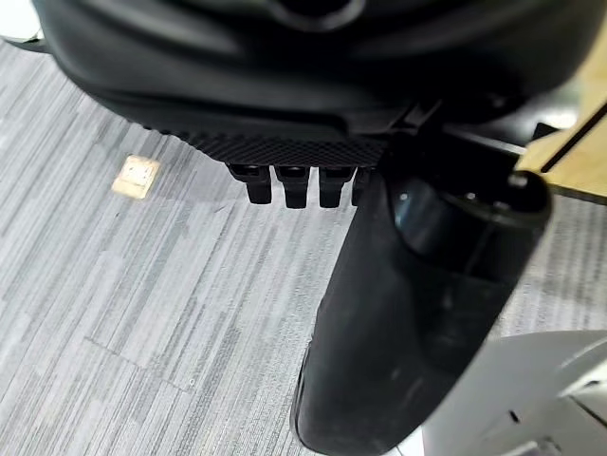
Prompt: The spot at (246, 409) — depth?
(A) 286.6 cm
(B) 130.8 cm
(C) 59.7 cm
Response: (C)

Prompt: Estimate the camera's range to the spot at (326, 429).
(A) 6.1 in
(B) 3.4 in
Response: (B)

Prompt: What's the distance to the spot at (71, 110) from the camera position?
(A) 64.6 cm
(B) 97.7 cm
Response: (B)

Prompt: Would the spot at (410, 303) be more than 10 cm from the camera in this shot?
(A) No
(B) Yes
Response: (A)

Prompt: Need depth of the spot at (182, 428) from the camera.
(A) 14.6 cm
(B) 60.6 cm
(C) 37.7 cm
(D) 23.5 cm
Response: (B)

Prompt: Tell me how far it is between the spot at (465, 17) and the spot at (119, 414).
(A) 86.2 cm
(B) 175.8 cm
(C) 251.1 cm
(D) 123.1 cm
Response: (A)

